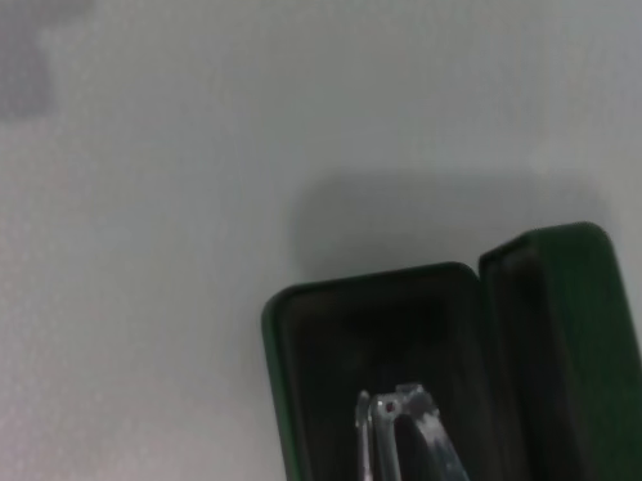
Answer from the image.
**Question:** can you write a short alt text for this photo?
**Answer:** an open dark green case with a shiny metal item at its inside, on a pale grey-white surface.

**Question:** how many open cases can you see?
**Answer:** just one

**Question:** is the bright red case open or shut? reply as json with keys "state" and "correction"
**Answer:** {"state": "open", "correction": "the case is dark green, not bright red"}

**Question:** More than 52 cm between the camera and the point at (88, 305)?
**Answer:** no

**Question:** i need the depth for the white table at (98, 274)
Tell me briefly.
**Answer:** Estimated at 21.3 cm.

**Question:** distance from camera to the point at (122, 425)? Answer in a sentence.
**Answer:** That's 20.8 cm.

